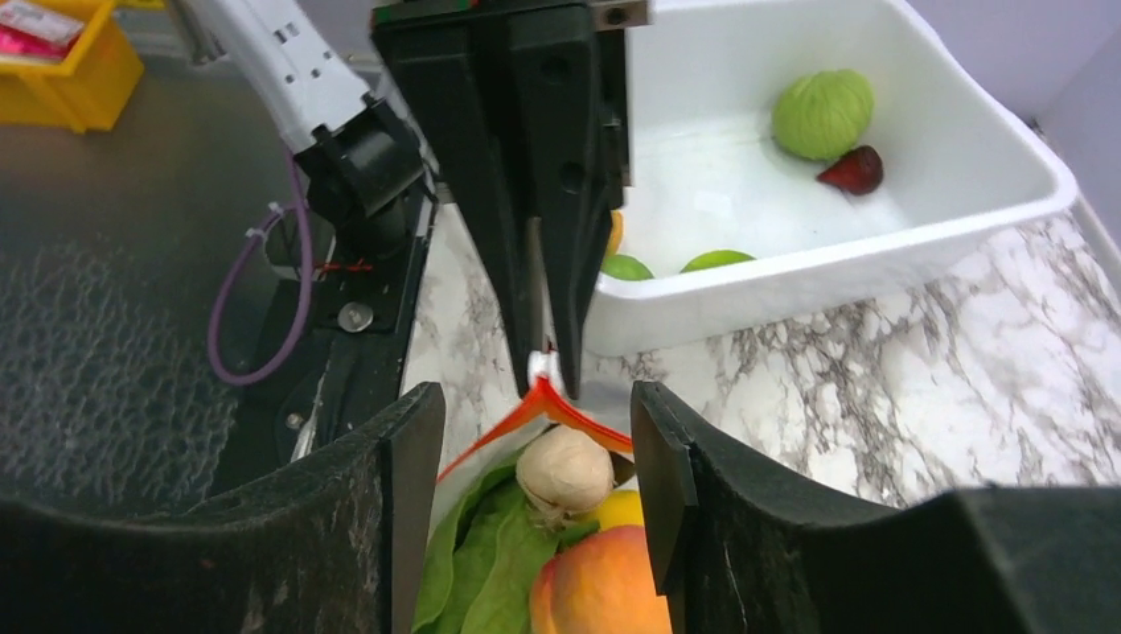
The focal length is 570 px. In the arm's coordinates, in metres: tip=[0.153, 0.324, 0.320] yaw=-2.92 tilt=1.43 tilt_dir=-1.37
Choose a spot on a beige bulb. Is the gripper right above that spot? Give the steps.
Beige bulb: pixel (565, 472)
Where the gripper would land: (519, 521)
Gap right in the image: about 0.016 m
Gap up in the image: about 0.008 m
Image right, in the arm's axes = (cos(yaw), sin(yaw)) = (cos(-2.92), sin(-2.92)) = (-0.976, -0.220)
Image up, in the arm's axes = (-sin(yaw), cos(yaw)) = (0.220, -0.976)
Move = gap right * image right + gap up * image up = 0.016 * (-0.976, -0.220) + 0.008 * (0.220, -0.976) = (-0.014, -0.011) m
New position = tip + move = (0.153, 0.324) + (-0.014, -0.011) = (0.139, 0.313) m
Distance to move = sqrt((-0.014)^2 + (-0.011)^2) = 0.018 m
Lined up (within 0.02 m)? 0.018 < 0.02, so yes
